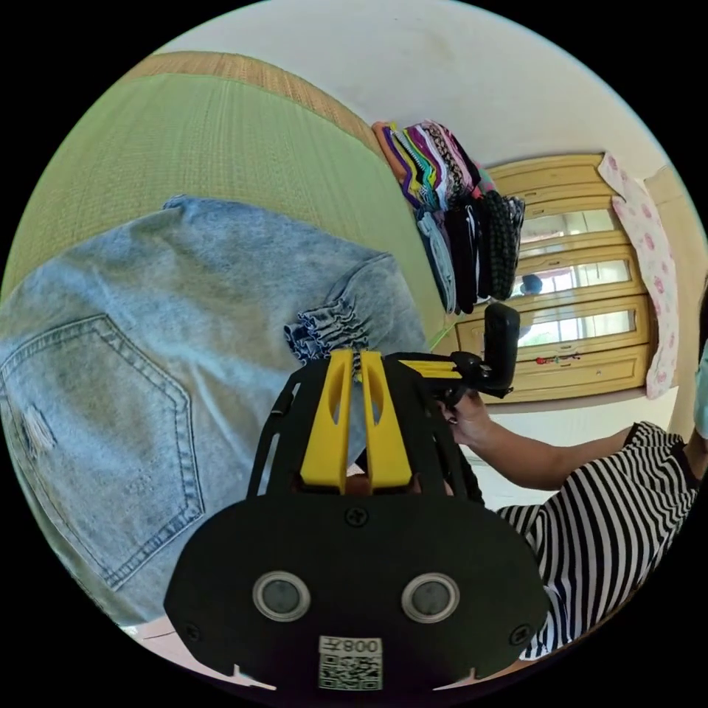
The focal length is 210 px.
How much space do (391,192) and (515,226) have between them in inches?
22.44

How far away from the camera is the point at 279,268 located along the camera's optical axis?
26.0 cm

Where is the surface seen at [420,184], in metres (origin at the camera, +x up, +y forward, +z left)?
(0.850, 0.755, -0.296)

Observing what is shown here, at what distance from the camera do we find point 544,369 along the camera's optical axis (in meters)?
1.507

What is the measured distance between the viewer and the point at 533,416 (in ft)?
5.164

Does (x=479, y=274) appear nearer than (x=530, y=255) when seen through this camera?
Yes

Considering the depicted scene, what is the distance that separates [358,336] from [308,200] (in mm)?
293

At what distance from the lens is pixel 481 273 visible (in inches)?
32.34

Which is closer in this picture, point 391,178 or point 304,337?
point 304,337

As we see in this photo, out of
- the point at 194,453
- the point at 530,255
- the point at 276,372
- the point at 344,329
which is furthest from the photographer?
the point at 530,255

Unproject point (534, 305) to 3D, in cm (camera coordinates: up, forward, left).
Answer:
(48.4, 139.0, -153.7)

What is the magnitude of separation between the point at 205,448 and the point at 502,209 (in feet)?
3.830

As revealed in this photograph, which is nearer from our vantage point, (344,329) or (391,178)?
(344,329)

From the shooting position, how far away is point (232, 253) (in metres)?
0.206

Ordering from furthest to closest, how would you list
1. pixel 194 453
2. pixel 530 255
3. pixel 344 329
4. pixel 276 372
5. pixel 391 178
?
pixel 530 255
pixel 391 178
pixel 344 329
pixel 276 372
pixel 194 453

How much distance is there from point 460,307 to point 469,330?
1078 millimetres

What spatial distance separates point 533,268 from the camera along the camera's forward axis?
1264 millimetres

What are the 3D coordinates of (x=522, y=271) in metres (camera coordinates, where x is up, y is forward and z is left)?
(0.758, 1.338, -1.393)

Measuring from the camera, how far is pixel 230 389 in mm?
188

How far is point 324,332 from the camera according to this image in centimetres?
30.1

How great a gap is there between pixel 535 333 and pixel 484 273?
123.4 centimetres

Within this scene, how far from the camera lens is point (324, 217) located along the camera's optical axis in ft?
1.181

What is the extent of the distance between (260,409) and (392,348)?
306 mm
